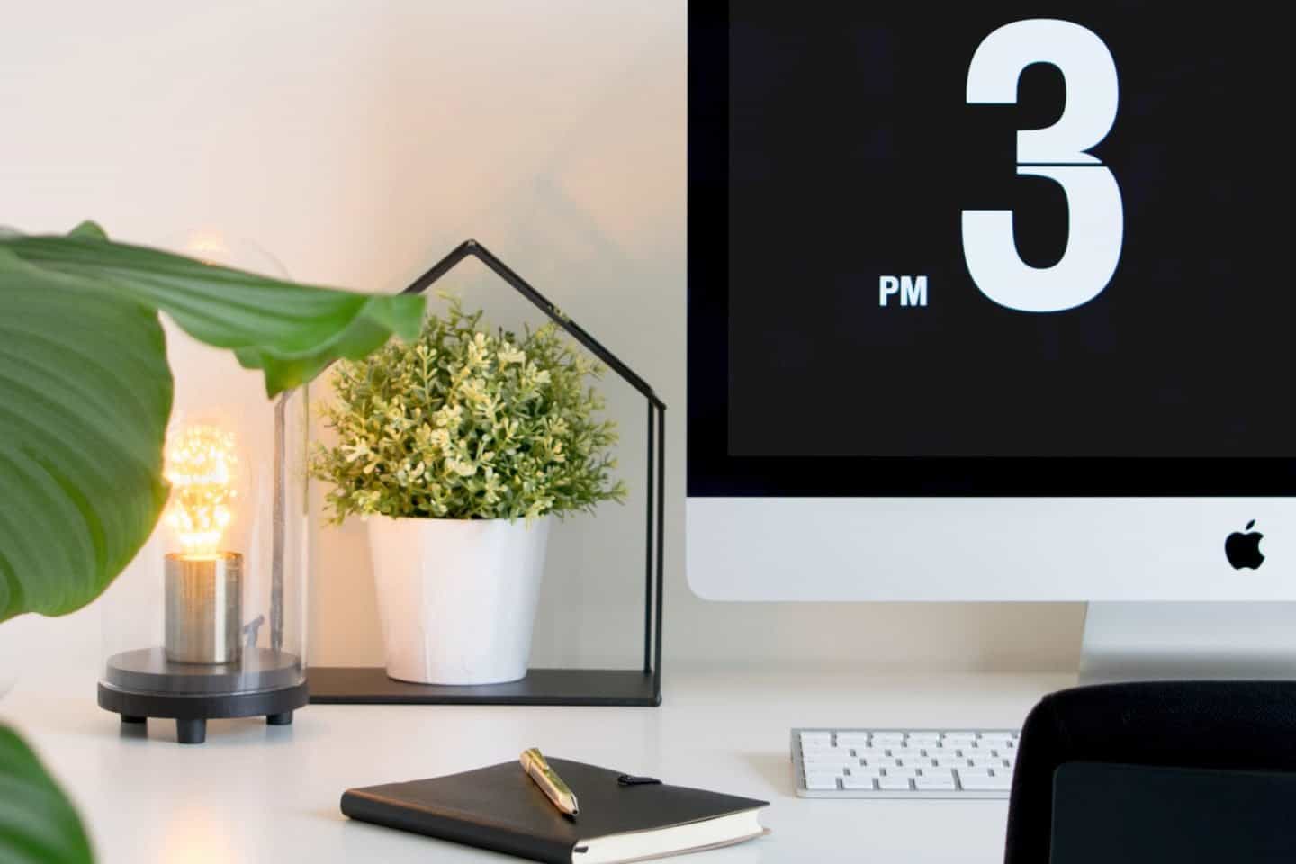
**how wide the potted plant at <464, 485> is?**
about 20 centimeters

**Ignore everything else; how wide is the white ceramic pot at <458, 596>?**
about 11 centimeters

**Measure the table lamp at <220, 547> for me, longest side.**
about 31 centimeters

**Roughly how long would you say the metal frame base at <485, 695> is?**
about 22 centimeters

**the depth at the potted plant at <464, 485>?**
about 141 centimeters

